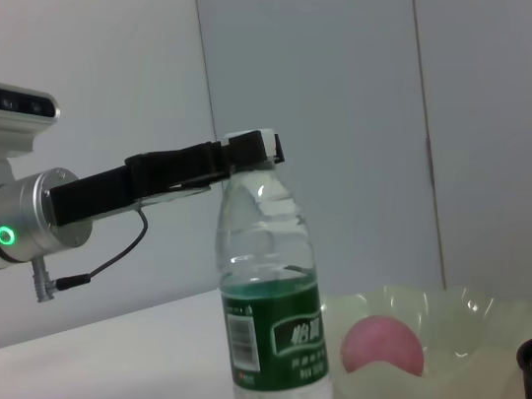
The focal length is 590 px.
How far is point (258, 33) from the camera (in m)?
0.82
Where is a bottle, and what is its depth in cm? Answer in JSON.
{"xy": [272, 294], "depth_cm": 33.7}
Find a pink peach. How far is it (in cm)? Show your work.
Location: (380, 345)
Opposite edges: (342, 343), (421, 346)
Size in pixels = √((421 - 342)² + (346 - 343)²) = 79 px
Actual size ≈ 6.5 cm
Distance = focal length × actual size / size in pixels = 590 × 6.5 / 79 = 48.5 cm
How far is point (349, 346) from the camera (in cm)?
51.5
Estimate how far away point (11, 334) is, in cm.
82.3
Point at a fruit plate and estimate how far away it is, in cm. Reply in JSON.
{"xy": [453, 307], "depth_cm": 58.4}
